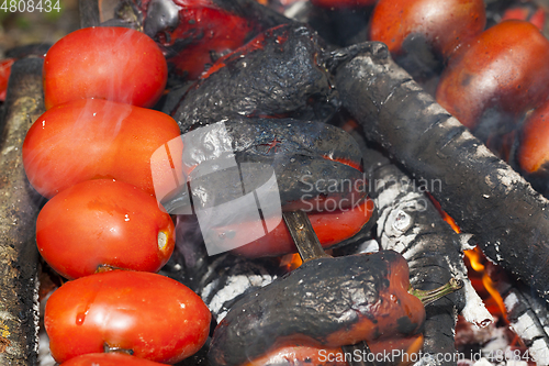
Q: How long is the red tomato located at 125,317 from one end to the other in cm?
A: About 6.9 cm.
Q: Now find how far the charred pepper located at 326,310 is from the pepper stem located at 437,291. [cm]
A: About 5.5 cm.
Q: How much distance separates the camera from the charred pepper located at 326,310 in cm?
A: About 19.0 cm.
